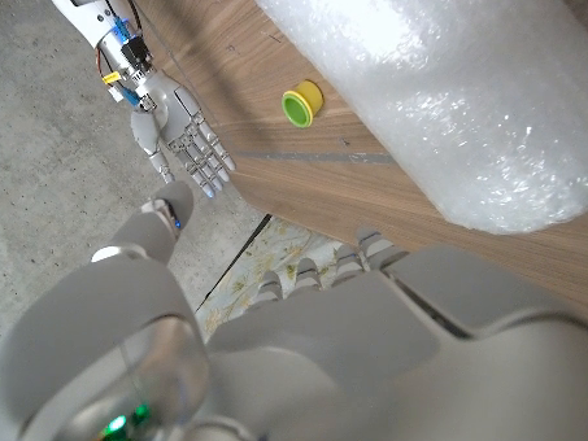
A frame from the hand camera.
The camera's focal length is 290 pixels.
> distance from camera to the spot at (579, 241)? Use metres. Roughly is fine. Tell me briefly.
Somewhere near 0.34 m.
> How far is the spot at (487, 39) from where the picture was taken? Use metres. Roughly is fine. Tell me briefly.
Close to 0.18 m.
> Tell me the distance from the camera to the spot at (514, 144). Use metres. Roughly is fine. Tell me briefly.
It's 0.19 m away.
